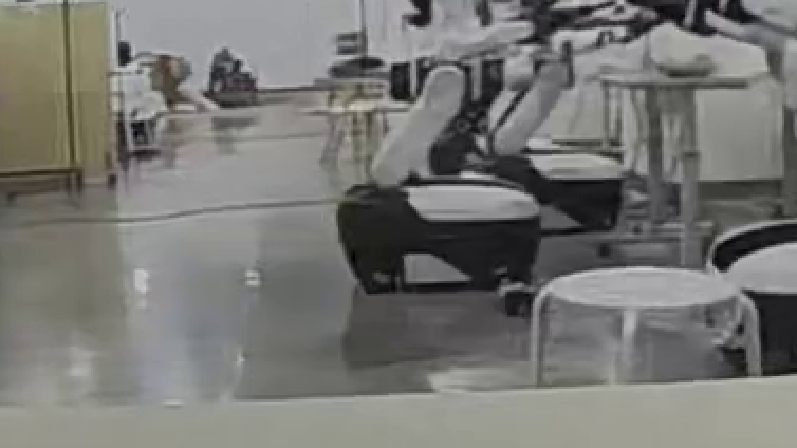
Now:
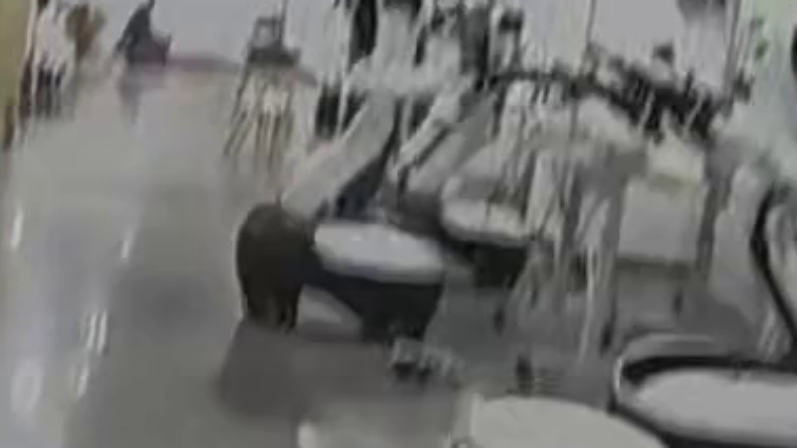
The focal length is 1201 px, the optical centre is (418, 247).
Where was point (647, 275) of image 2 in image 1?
[745, 194]
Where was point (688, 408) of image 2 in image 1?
[777, 273]
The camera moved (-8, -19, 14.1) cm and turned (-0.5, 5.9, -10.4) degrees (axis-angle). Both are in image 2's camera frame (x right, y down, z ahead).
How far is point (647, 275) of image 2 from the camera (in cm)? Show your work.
In image 1: (745, 194)
Lens distortion: too large to triangulate
Depth ≈ 607.2 cm
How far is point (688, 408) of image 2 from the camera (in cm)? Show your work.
In image 1: (777, 273)
Lens distortion: too large to triangulate
Depth ≈ 271.6 cm
